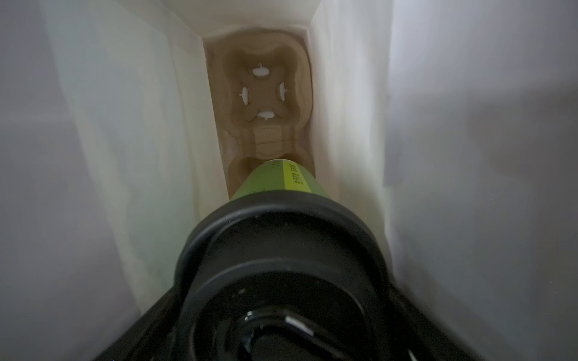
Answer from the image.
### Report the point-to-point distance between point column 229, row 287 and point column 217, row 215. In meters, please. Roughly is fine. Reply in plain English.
Around 0.02 m.

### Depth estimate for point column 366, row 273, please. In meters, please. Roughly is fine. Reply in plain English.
Its depth is about 0.07 m.

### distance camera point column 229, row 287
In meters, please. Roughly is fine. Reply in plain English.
The depth is 0.06 m.

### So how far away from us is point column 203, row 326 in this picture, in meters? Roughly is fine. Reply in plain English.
I'd say 0.06 m.

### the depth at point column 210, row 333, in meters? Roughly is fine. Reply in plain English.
Point column 210, row 333 sits about 0.06 m away.

